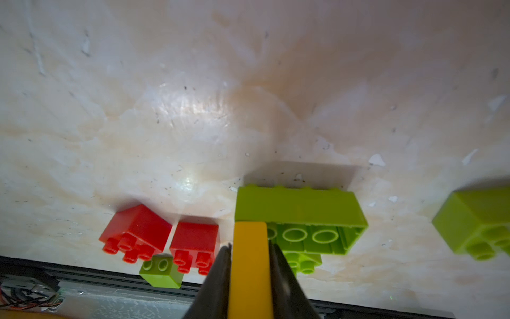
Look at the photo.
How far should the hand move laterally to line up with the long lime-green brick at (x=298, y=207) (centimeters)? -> right: 2.4 cm
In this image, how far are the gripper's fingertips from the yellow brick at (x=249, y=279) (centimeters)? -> 2.7 cm
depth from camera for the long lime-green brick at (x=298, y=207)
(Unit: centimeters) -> 9.1 cm
